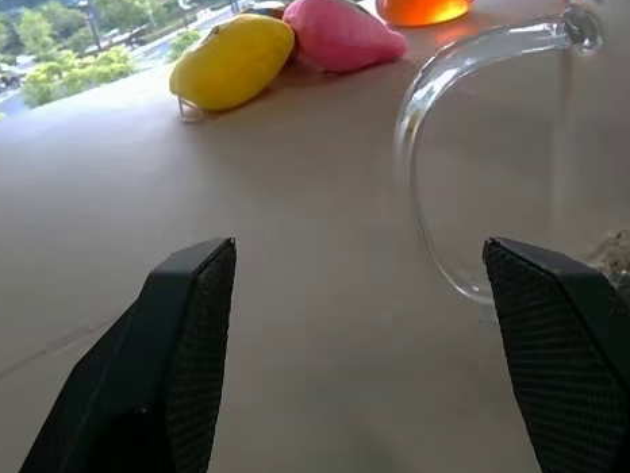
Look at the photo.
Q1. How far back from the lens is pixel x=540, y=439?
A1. Approx. 0.079 m

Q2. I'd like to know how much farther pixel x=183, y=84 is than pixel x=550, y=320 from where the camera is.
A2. Approx. 0.288 m

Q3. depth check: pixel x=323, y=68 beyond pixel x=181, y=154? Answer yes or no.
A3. Yes

